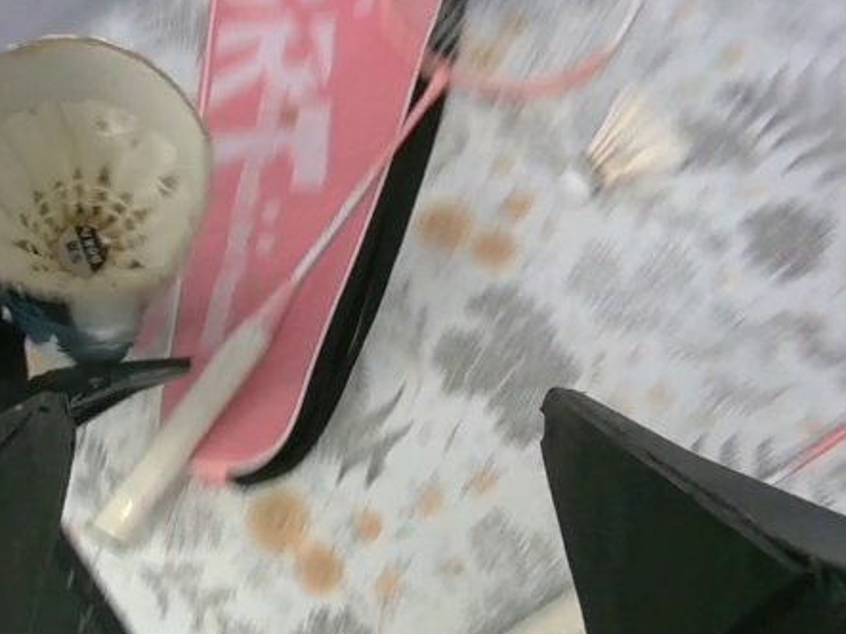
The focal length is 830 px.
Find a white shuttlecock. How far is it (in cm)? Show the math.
Location: (636, 147)
Edges: (591, 144), (670, 124)
Apparent span = √((670 - 591)² + (144 - 124)²) = 81 px
Physical span ≈ 6.0 cm
Depth = focal length · physical span / apparent span = 830 · 6.0 / 81 = 61.5 cm
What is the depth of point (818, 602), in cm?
6.8
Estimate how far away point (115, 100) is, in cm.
20.9
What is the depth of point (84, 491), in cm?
55.9
